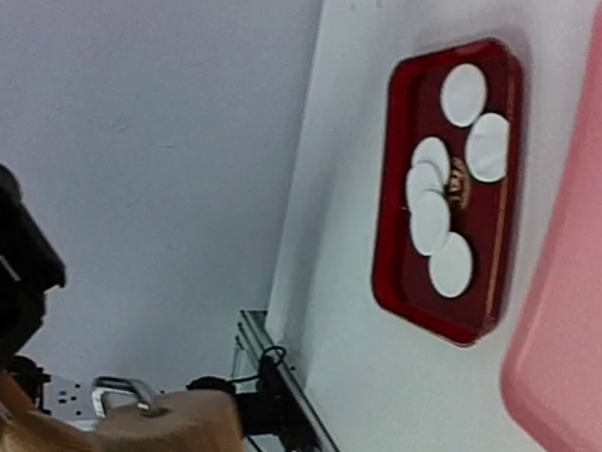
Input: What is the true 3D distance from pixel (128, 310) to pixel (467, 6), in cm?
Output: 63.1 centimetres
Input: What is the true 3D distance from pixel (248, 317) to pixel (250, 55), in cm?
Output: 42.1 centimetres
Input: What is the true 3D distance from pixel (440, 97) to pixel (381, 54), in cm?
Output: 12.6 centimetres
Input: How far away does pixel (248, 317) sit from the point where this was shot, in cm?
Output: 84.2 centimetres
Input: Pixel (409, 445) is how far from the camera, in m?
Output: 0.459 metres
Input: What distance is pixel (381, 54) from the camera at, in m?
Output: 0.544 metres
